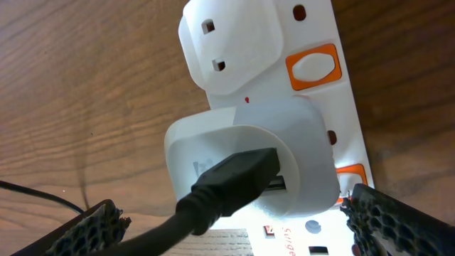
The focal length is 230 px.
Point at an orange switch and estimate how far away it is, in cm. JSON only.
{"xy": [313, 65], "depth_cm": 9.7}
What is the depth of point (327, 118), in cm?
10.0
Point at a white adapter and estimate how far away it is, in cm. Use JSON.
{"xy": [280, 124], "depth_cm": 7.6}
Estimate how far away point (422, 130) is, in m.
0.11
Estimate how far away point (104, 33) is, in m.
0.17
